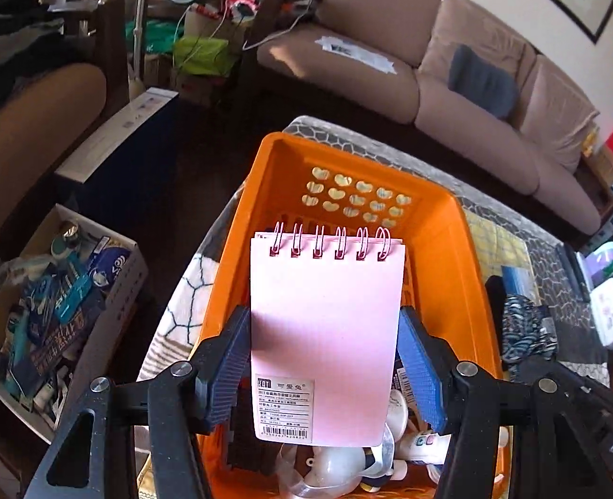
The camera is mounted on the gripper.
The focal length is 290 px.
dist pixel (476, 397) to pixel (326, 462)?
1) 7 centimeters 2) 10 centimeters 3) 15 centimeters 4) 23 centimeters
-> 3
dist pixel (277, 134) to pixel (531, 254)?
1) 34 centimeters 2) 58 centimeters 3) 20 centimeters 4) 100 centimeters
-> 2
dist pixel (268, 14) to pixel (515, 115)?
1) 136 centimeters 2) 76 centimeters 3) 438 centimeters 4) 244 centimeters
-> 1
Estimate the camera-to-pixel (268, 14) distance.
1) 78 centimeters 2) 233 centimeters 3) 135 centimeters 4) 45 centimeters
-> 1
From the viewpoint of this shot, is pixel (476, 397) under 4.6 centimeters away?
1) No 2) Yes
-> 1
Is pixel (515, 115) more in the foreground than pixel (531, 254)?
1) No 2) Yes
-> 1
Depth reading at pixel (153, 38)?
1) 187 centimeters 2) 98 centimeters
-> 2
